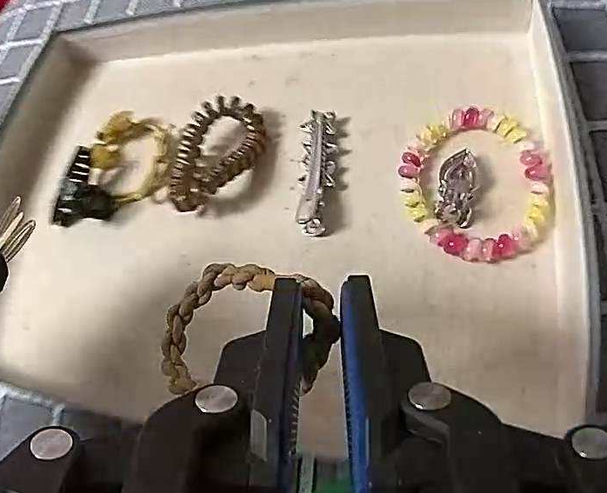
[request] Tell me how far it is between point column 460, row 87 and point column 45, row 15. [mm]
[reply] I get 333 mm.
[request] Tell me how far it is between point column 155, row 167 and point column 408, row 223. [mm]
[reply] I get 124 mm.
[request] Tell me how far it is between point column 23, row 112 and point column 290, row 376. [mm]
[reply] I get 269 mm.
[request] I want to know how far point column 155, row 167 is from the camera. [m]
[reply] It's about 0.252 m away.
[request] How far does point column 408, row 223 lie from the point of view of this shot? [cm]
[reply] Approximately 21.5 cm.
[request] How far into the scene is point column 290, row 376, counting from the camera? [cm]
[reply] Depth: 8.9 cm.
